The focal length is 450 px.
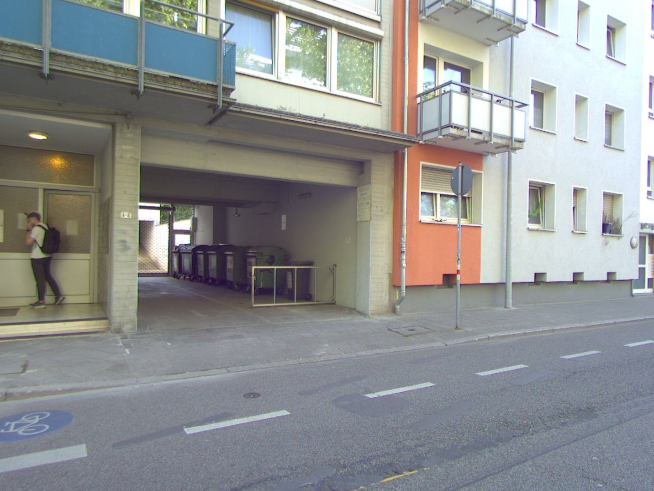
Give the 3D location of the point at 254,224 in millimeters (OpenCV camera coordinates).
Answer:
(-2652, -719, 16247)

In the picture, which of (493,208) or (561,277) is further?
(561,277)

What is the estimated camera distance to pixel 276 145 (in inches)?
358

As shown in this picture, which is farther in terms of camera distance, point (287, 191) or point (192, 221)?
point (192, 221)

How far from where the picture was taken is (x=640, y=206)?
16.1 meters

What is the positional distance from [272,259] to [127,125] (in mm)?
6454

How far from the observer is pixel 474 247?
11.6m

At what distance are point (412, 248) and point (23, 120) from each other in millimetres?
7893

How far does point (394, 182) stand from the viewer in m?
10.3

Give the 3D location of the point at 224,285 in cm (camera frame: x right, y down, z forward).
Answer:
(-349, 131, 1514)

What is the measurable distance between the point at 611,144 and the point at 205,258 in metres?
14.7

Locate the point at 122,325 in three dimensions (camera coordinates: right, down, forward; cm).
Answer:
(-339, 128, 740)

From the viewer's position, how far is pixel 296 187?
13.4 meters

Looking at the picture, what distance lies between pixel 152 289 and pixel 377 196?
24.6 feet

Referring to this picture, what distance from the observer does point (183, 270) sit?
61.4 ft

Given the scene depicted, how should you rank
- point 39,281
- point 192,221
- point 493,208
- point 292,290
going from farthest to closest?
point 192,221 → point 493,208 → point 292,290 → point 39,281

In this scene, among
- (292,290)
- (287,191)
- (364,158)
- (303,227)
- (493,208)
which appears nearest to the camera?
(364,158)

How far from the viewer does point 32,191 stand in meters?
8.89

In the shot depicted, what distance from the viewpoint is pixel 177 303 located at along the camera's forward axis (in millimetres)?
10438

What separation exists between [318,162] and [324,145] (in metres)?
0.63

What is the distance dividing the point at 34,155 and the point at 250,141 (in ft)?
14.1

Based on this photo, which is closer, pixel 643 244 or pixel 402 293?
pixel 402 293

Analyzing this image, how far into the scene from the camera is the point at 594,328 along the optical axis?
31.2 feet
